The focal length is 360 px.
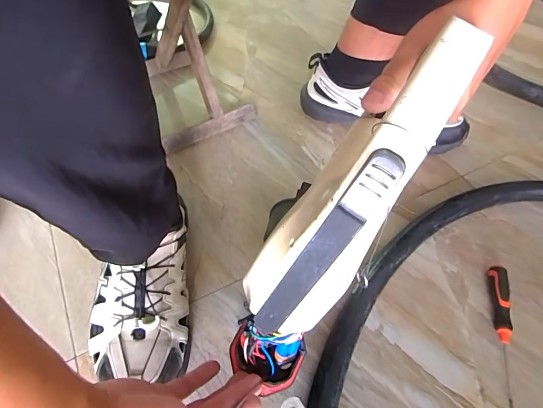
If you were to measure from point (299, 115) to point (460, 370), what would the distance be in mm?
454

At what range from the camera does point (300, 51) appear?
0.794m

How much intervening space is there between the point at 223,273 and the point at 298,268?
0.816ft

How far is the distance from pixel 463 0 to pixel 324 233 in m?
0.200

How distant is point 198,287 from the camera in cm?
46.7

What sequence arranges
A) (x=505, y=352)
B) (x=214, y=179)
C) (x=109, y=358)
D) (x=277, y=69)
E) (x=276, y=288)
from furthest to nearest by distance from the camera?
(x=277, y=69) > (x=214, y=179) > (x=505, y=352) > (x=109, y=358) > (x=276, y=288)

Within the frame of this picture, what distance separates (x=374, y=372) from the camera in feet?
1.374

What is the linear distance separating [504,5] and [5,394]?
400mm

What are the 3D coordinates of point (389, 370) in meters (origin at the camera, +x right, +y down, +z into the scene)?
(0.131, 0.186, 0.421)

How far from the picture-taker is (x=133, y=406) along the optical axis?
0.825 feet

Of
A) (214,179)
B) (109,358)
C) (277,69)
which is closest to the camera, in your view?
(109,358)

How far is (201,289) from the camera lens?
466 mm

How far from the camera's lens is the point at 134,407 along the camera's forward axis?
0.251 metres

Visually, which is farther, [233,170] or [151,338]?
[233,170]

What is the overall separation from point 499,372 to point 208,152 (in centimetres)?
49.1

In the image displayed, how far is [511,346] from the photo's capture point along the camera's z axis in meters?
0.437

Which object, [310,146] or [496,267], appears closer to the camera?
[496,267]

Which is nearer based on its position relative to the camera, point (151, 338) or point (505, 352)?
point (151, 338)

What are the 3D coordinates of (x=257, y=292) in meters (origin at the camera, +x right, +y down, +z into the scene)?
(-0.011, 0.068, 0.283)

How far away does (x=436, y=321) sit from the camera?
17.99 inches

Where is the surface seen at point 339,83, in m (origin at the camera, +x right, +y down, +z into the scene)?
(0.107, -0.191, 0.580)

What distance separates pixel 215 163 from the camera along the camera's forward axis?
0.597 metres

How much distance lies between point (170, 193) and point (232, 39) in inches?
22.84
